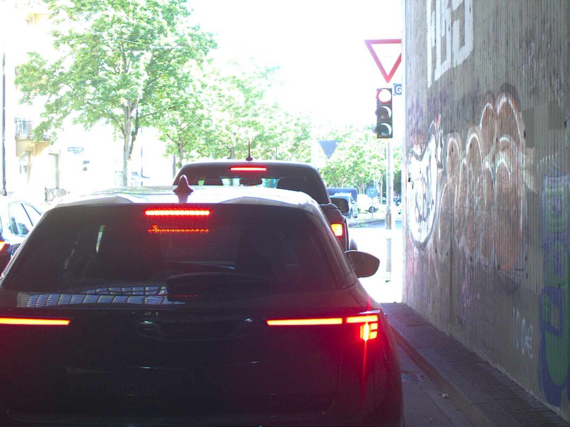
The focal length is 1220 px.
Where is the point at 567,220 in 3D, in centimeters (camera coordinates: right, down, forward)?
(180, 5, 775)

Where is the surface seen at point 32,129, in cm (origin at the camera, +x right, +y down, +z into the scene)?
(-1292, -428, 6247)

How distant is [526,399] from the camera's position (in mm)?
8520

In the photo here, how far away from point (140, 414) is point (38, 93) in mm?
52571

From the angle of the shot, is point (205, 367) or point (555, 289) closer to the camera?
point (205, 367)

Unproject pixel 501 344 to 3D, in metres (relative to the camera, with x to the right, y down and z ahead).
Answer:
(1.75, 1.06, 9.86)

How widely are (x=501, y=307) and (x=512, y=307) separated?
1.36 feet

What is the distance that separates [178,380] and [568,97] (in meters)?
4.20

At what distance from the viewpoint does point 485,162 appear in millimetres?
10642

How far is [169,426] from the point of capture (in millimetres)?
4256

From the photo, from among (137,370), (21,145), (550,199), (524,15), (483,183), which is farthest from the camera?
(21,145)

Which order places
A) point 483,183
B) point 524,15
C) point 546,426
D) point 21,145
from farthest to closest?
point 21,145 > point 483,183 > point 524,15 > point 546,426

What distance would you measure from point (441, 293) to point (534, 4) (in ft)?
16.9

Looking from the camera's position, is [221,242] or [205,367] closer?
[205,367]

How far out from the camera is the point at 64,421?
428 centimetres

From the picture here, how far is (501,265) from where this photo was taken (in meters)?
9.87

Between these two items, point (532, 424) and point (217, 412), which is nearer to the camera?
point (217, 412)

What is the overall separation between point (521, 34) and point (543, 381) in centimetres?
254

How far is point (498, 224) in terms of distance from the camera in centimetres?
1002

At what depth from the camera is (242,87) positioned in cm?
6689

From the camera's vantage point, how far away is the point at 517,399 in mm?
8537

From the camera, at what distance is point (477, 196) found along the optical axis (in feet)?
36.3

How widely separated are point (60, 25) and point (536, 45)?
60.1 metres
